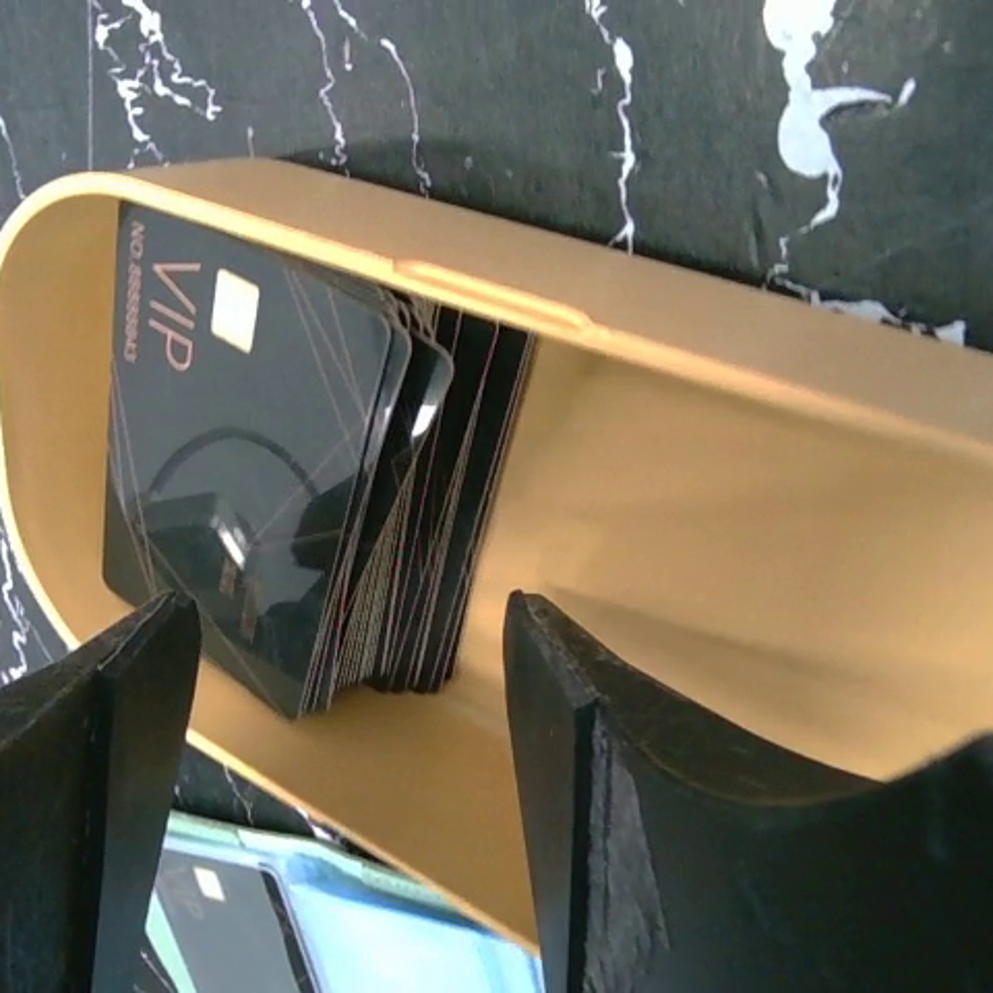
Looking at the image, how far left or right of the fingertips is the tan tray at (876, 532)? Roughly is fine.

Right 8 cm

